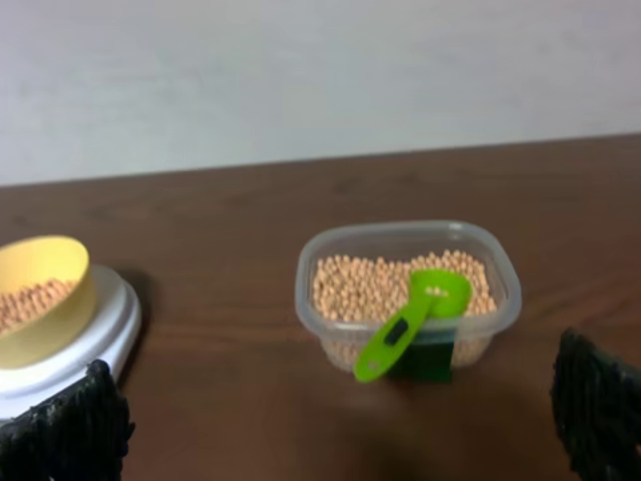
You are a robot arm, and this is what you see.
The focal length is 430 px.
Along the viewing direction, how far away is the spot at (166, 282) in meters? Digits only.
0.454

Tell me the distance between the spot at (217, 436) and the spot at (166, 282). (Unit: meters) Digits only.
0.193

I'd like to know which is nearer the camera: the spot at (289, 390) or the spot at (473, 56).
spot at (289, 390)

Q: distance between the spot at (289, 390) and the spot at (3, 123) in meters? Digits only.
0.591

